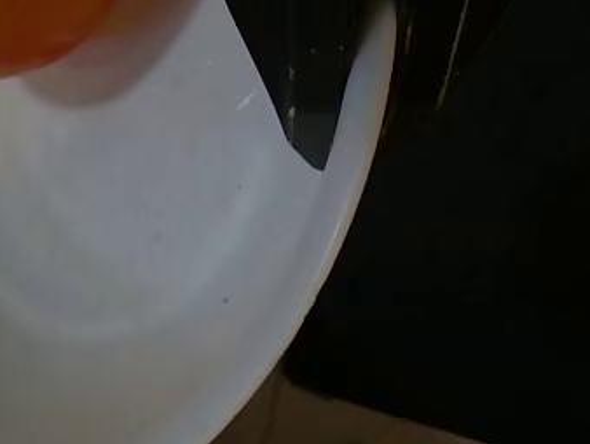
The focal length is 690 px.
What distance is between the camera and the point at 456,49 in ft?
0.25

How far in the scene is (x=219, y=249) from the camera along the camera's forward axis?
129 mm

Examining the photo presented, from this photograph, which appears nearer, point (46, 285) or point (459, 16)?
point (459, 16)

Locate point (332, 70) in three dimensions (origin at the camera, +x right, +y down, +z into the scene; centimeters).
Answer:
(0.4, -1.6, 7.5)

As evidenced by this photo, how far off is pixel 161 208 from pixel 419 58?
76 mm

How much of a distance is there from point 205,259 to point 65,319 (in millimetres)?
38

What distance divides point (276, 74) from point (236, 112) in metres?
0.05

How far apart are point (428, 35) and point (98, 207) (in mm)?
95

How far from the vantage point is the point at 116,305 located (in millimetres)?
141

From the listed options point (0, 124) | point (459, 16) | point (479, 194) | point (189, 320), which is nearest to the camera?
point (459, 16)

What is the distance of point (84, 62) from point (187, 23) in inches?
1.06

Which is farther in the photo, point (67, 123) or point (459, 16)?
point (67, 123)

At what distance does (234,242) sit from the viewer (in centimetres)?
12.6

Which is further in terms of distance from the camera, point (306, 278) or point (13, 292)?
point (13, 292)

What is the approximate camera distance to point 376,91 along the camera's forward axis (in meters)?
0.07

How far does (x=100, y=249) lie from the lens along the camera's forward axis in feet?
0.48

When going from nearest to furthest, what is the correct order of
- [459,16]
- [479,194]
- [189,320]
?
[459,16]
[189,320]
[479,194]

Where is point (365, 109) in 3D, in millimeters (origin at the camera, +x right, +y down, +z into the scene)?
(8, -12, 76)

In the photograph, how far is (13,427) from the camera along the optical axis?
12.9cm

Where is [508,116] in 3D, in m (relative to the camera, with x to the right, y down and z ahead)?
(0.178, -0.088, 0.579)

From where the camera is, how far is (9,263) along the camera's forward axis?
157mm

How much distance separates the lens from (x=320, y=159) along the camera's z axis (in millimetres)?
88

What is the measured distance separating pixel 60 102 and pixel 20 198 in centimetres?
2.4
